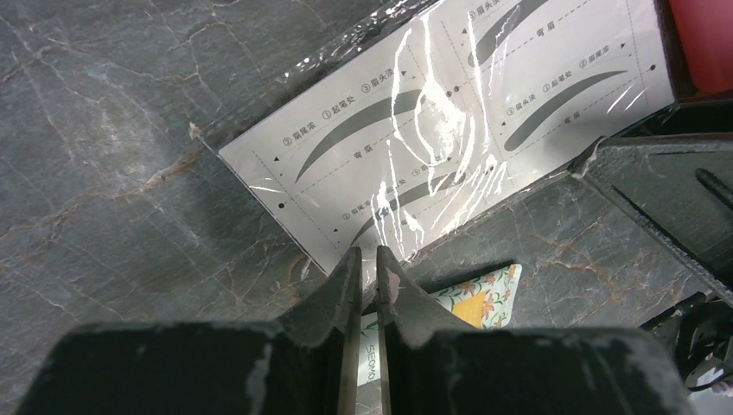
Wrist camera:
Estimate the distance from the camera to the surface at [475, 371]. In m, please. Leave out the unit. -> 0.031
Between the surface at [576, 150] and the surface at [475, 371], how far is it? In m, please. Leave out the unit. -> 0.175
If I'm looking through this camera, how far away is the surface at [308, 239]? In m, please. Leave out the unit. -> 0.142
